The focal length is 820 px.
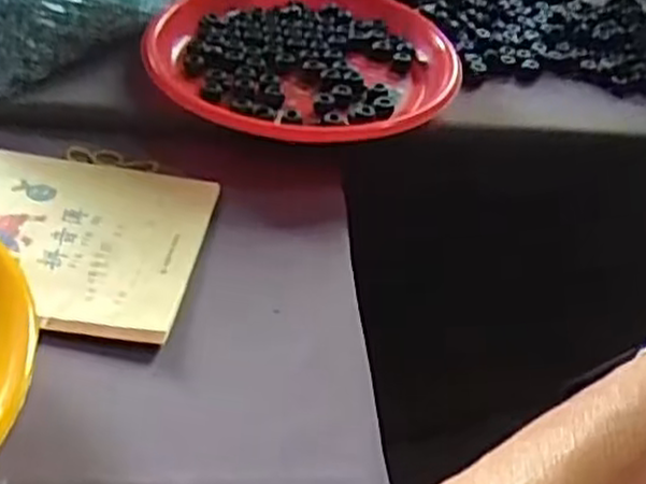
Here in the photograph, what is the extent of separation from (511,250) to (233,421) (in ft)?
1.182

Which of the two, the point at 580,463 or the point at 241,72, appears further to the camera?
the point at 241,72

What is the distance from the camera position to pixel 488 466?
31.1 centimetres

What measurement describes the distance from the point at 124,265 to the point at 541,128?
1.076ft

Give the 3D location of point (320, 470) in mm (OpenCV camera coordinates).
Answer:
(-1, 109, 388)

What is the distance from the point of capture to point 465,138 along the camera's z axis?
0.594 meters

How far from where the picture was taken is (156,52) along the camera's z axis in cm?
58.2

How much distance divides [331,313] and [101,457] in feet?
0.478

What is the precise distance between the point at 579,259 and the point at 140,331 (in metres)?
0.414

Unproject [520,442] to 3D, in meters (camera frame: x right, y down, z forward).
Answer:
(0.077, 0.078, 0.317)

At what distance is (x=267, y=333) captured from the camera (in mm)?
447

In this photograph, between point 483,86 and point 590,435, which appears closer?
point 590,435

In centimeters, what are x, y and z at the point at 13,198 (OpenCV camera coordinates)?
(-19.3, -2.7, 50.4)

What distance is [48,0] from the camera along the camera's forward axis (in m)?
0.566

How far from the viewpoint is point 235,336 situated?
444 millimetres

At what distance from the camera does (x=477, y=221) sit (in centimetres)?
65.7

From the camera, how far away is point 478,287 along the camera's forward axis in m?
0.713

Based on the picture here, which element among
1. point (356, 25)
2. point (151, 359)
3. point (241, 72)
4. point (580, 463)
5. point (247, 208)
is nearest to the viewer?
point (580, 463)

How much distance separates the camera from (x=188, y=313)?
1.469ft

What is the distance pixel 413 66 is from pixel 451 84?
0.065 meters

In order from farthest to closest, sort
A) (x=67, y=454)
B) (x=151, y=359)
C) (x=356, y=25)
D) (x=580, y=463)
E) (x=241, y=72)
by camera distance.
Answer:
(x=356, y=25), (x=241, y=72), (x=151, y=359), (x=67, y=454), (x=580, y=463)

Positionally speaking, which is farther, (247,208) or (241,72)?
(241,72)

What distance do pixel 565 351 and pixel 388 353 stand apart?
0.164 m
